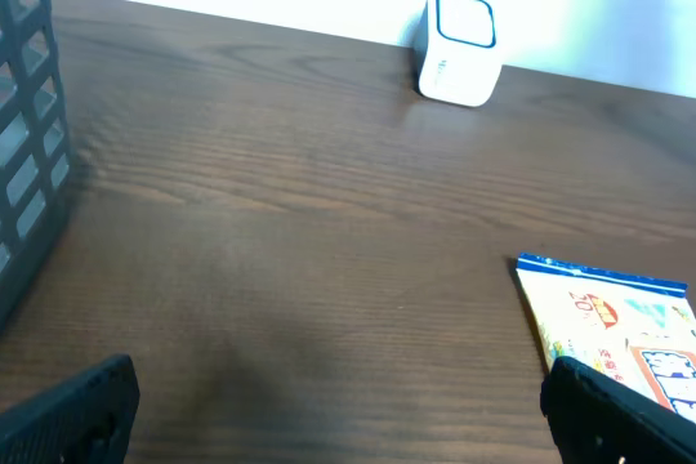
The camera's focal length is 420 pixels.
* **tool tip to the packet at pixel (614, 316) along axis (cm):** 15.8
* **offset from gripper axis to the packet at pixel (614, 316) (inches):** right by 7.4; down by 4.0
